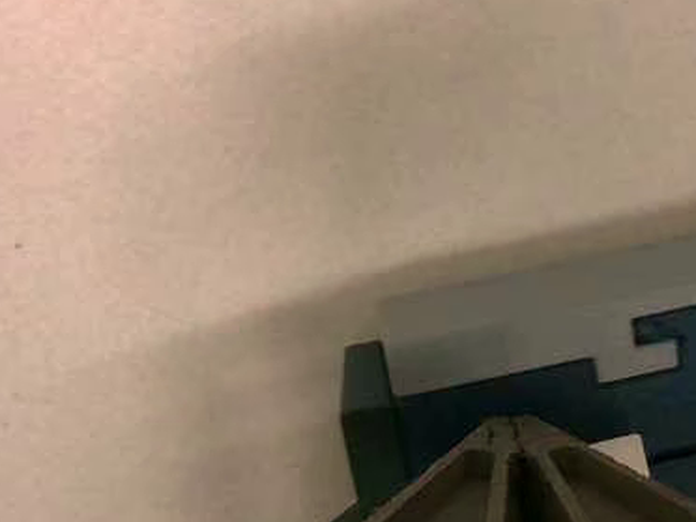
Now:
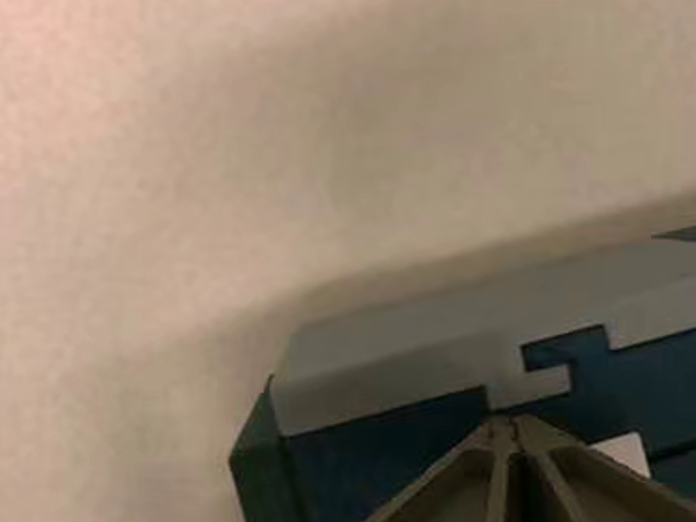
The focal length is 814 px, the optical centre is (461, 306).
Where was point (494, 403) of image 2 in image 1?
[602, 375]
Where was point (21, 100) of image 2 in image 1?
[113, 61]
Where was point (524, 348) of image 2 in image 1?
[635, 322]
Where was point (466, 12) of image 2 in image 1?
out of view
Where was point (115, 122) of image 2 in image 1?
[204, 88]
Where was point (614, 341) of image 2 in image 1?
out of view
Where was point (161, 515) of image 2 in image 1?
[227, 481]
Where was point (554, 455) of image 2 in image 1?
on the gripper
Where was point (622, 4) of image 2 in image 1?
out of view
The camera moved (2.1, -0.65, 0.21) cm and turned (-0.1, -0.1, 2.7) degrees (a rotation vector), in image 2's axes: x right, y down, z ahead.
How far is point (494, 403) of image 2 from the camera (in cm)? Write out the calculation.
In image 1: (602, 375)
Lens distortion: small
Corrected for the turn = (602, 375) rotated by (0.1, 0.1, -2.7) degrees = (607, 367)
Disparity in x = 607 - 494 = 113 px
Pixels from centre = 607 - 461 = 146 px
Depth = (focal length * move right - pixels from centre * move ahead) / disparity = (814 * 2.1 - 146 * 0.21) / 113 = (1709.4 - 30.66) / 113 = 1678.74 / 113 = 14.9 cm
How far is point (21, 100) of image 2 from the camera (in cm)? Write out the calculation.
In image 1: (113, 61)
Lens distortion: small
Corrected for the turn = (113, 61) rotated by (0.1, 0.1, -2.7) degrees = (103, 76)
Disparity in x = 103 - 21 = 82 px
Pixels from centre = 103 - 461 = -358 px
Depth = (focal length * move right - pixels from centre * move ahead) / disparity = (814 * 2.1 - (-358) * 0.21) / 82 = (1709.4 - (-75.18)) / 82 = 1784.58 / 82 = 21.8 cm
